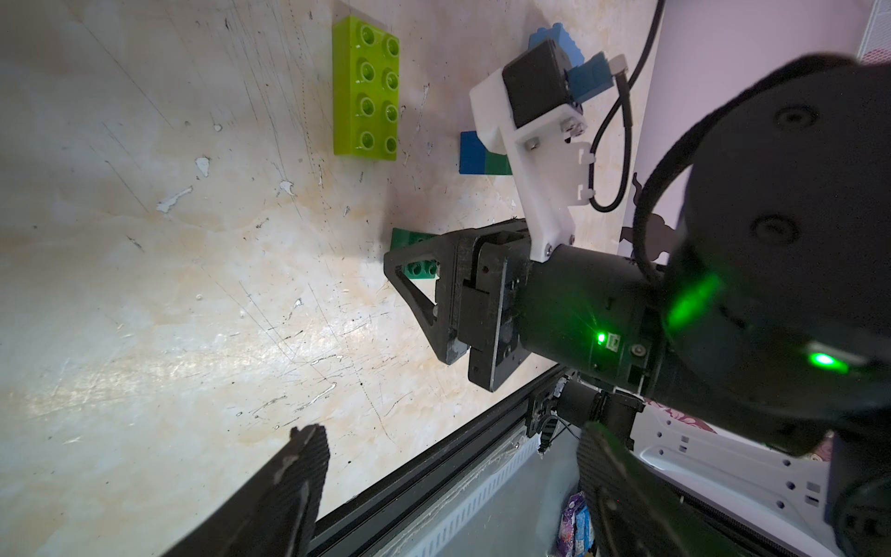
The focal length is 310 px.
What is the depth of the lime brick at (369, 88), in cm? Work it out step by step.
True span ~ 3.5 cm
Edge pixels: (333, 88), (398, 88)
Apparent span = 398 - 333 = 65 px
Distance = focal length * true span / apparent span = 310 * 3.5 / 65 = 16.7 cm
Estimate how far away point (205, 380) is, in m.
0.15
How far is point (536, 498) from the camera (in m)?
0.57
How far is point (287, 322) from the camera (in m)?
0.18
